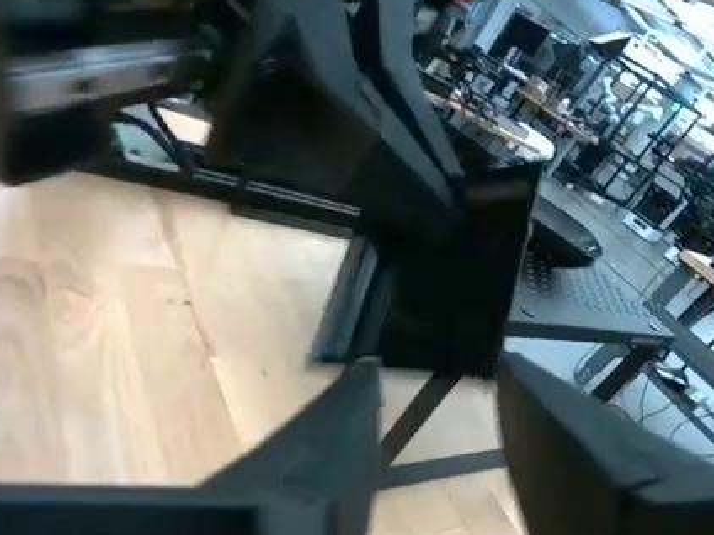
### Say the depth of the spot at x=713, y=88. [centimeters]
411.4

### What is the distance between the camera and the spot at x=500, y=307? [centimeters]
14.8

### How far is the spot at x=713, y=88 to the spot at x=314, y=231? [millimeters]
4693

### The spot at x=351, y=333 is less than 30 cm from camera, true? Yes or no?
Yes.

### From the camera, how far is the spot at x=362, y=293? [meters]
0.168

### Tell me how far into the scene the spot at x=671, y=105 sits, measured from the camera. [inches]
169.0

